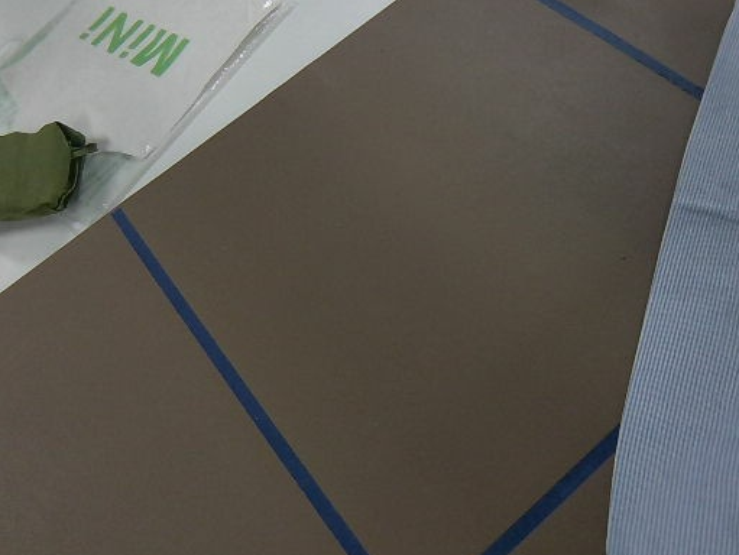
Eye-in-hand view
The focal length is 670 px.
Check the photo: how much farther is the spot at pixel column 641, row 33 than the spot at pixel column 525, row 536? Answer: Roughly 14.1 centimeters
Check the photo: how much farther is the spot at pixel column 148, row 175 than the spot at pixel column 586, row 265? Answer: Roughly 26.3 centimeters
